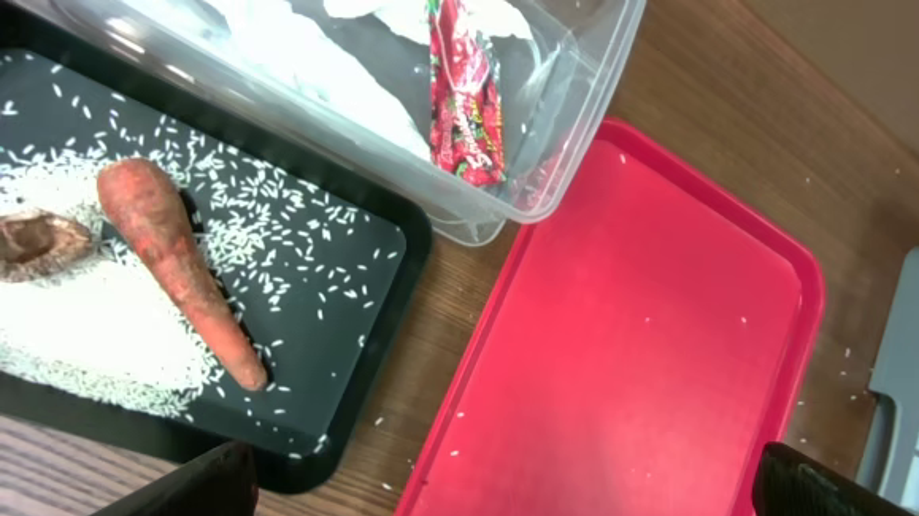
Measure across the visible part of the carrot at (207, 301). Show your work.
Physical size ≈ 14.3 cm
Opposite edges: (116, 164), (263, 385)
Apparent size = √((263 - 116)² + (385 - 164)²) = 265 px
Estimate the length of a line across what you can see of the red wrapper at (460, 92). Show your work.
Physical size ≈ 4.6 cm
Opposite edges: (432, 94), (497, 90)
Apparent size = √((497 - 432)² + (94 - 90)²) = 65 px
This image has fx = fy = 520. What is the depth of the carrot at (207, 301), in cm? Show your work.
Depth = focal length × physical size / apparent size = 520 × 14.3 / 265 = 28.1 cm
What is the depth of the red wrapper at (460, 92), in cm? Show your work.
Depth = focal length × physical size / apparent size = 520 × 4.6 / 65 = 36.8 cm
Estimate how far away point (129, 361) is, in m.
0.295
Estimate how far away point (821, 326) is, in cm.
49.8
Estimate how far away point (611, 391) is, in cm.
41.0
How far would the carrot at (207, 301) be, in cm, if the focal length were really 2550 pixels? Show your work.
Depth = focal length × physical size / apparent size = 2550 × 14.3 / 265 = 137.6 cm
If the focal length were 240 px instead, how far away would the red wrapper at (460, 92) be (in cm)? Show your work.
Depth = focal length × physical size / apparent size = 240 × 4.6 / 65 = 17.0 cm
